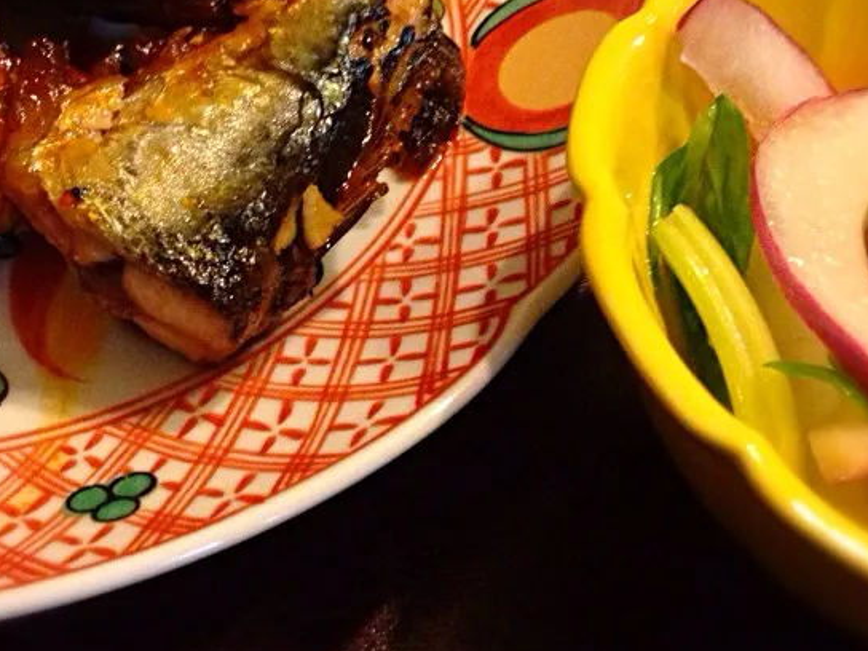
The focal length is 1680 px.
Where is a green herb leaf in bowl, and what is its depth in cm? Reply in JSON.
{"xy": [715, 208], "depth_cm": 18.4}
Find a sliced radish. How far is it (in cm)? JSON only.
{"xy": [836, 216], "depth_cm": 17.6}
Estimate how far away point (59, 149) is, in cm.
20.6
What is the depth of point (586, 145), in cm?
18.3
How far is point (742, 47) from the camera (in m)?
0.188
